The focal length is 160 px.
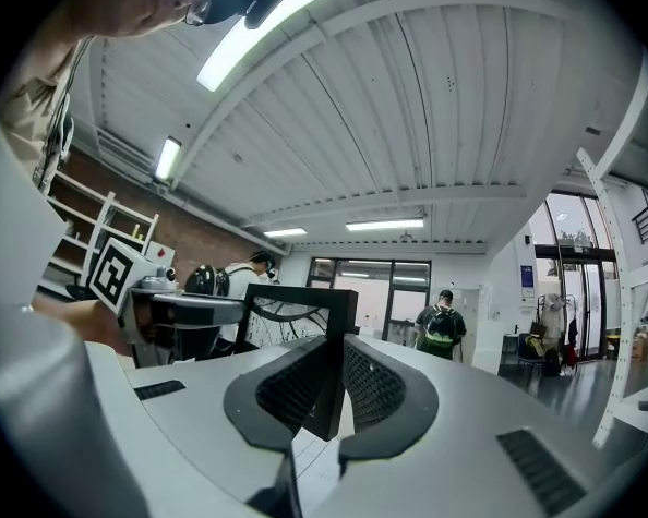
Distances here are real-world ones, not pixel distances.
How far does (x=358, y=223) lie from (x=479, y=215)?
201.9cm

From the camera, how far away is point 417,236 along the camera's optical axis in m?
3.257

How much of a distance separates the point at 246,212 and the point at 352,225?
2844 millimetres

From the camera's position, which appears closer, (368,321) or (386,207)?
(386,207)

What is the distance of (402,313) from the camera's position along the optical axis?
3.568m

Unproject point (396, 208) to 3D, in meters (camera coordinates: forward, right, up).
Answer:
(2.546, 1.201, 0.841)

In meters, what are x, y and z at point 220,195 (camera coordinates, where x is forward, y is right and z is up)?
(3.284, -2.318, 1.405)

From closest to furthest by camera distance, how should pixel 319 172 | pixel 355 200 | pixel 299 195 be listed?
pixel 319 172 < pixel 355 200 < pixel 299 195

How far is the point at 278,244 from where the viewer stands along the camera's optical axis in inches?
215.13

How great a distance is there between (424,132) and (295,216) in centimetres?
252.0

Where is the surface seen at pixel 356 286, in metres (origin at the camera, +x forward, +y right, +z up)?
(4.436, 0.877, -0.749)

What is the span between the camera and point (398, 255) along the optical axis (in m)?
3.893

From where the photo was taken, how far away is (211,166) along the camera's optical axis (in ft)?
7.638

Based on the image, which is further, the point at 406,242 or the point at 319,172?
the point at 406,242

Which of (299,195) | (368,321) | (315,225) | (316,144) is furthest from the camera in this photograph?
(315,225)

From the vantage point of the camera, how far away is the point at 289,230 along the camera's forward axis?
351.8cm

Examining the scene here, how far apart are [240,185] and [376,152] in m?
2.475

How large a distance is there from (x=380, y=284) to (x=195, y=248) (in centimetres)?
472.2

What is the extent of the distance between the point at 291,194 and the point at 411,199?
1972 millimetres

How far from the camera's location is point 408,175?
1.780 meters

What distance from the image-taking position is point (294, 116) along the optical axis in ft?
4.505

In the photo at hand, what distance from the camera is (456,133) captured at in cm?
105.4

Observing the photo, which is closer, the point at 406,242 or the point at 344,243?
the point at 406,242
